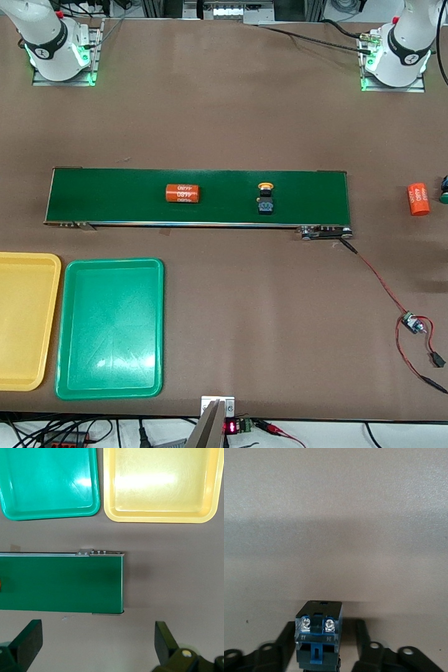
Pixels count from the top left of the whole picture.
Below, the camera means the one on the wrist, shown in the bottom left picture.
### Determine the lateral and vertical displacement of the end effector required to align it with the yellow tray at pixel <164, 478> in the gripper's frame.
13.7 centimetres to the right, then 21.0 centimetres up

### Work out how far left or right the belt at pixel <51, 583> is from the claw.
13.9 centimetres to the left

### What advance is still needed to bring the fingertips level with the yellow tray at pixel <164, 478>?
32.0 centimetres

